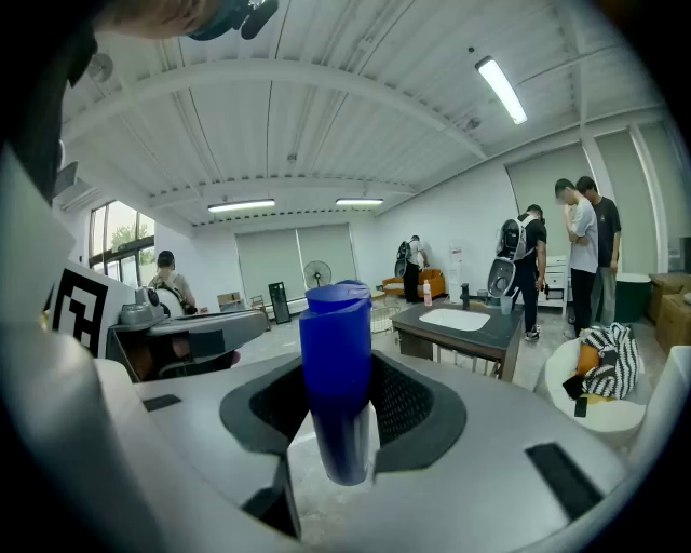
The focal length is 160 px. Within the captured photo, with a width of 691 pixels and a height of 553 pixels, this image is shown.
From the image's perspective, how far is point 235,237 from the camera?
381.4cm

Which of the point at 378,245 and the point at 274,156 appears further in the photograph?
the point at 378,245

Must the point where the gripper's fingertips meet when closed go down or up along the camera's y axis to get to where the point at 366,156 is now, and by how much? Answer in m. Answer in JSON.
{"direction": "up", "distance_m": 1.938}

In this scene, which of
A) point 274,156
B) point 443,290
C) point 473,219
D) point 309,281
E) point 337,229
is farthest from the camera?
point 337,229

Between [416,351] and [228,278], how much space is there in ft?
14.654

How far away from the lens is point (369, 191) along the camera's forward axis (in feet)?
12.445

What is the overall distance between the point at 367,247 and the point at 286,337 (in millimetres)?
3779

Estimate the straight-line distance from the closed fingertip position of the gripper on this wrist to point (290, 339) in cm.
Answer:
323.7

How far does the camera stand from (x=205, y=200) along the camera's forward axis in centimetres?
235.4

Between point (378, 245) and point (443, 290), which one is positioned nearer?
point (443, 290)

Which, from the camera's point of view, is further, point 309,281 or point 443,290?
point 309,281

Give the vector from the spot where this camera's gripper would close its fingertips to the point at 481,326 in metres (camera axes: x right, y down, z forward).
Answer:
(0.745, 0.239, 0.620)

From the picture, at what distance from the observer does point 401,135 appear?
1823 millimetres

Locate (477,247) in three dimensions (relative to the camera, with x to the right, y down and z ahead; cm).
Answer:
(265.0, -52.5, 276.6)

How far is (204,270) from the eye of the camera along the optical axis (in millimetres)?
3422

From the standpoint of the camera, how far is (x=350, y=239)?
209.16 inches

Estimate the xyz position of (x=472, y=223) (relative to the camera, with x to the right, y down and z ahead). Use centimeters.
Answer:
(256.2, -103.8, 277.3)

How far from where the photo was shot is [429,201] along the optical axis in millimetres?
3595

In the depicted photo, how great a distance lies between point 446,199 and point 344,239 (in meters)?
3.162

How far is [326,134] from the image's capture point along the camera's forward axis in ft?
5.492

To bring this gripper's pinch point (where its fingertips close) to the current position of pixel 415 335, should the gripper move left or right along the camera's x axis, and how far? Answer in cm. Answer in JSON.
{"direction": "right", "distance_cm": 45.2}

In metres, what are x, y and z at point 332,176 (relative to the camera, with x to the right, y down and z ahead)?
(-0.278, -1.814, 2.772)

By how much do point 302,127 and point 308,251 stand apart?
3.487 m

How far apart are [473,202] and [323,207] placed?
3.697 metres

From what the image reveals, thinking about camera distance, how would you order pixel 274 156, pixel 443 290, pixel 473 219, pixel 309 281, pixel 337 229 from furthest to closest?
pixel 337 229 → pixel 309 281 → pixel 443 290 → pixel 473 219 → pixel 274 156

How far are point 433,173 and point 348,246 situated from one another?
322.7 centimetres

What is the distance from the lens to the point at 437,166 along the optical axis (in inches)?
106.96
